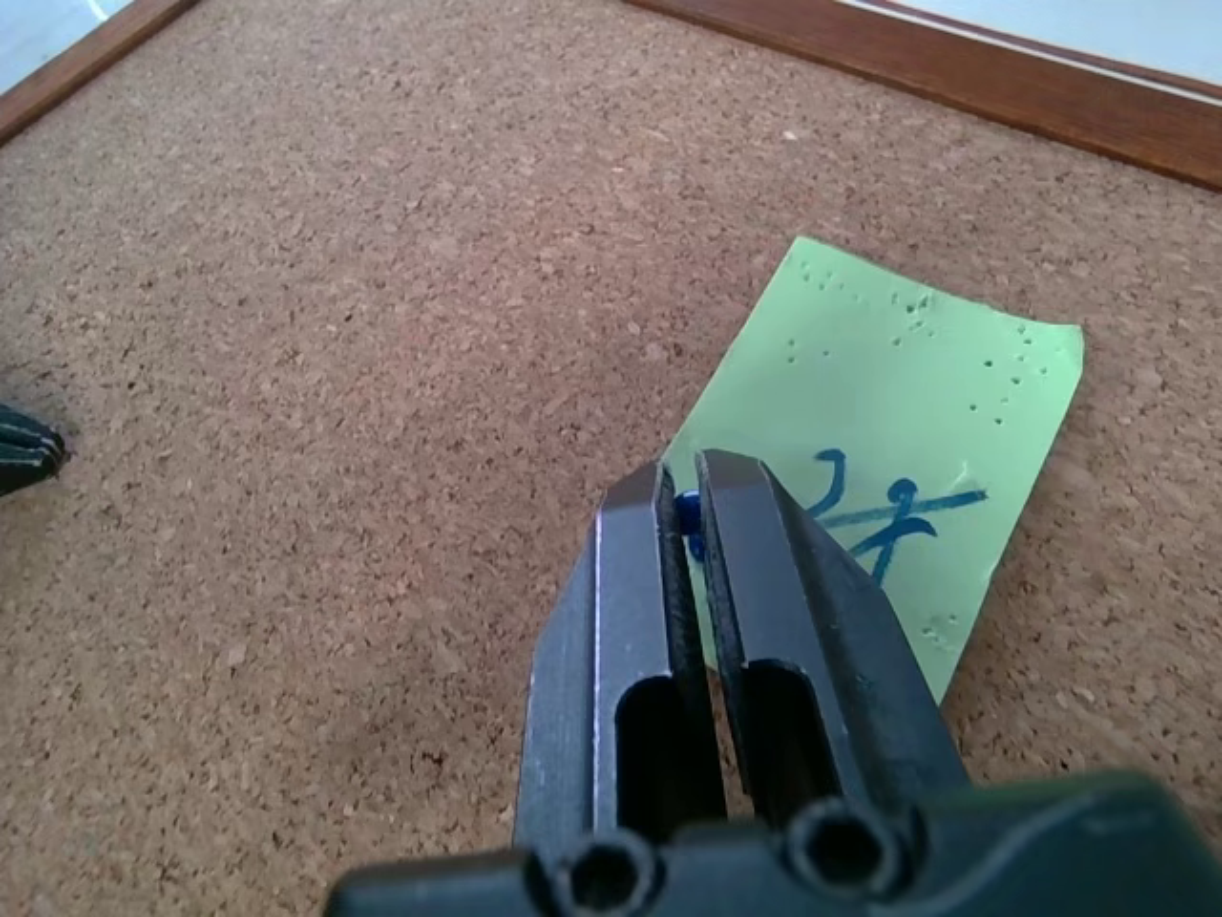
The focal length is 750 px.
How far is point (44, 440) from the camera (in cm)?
14.6
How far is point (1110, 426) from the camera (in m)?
0.124
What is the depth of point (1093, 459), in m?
0.122
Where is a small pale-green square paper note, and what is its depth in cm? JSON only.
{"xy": [905, 405], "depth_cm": 12.7}
